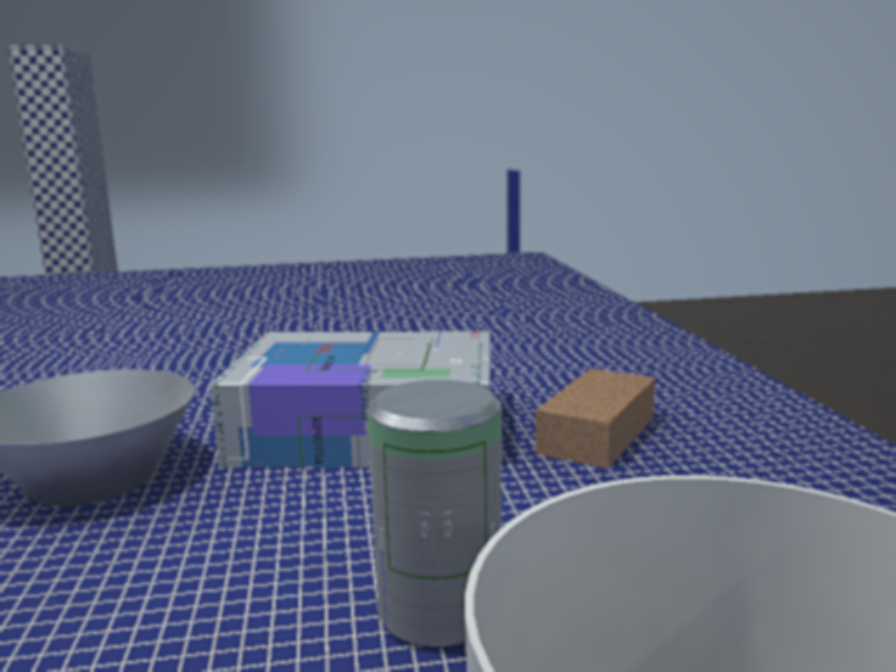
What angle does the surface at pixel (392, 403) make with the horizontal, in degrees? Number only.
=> 1
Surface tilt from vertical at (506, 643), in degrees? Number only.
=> 3
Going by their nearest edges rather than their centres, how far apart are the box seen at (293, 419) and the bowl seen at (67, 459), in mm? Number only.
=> 13
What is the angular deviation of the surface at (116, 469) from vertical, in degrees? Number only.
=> 31
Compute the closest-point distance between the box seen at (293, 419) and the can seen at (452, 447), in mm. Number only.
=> 148
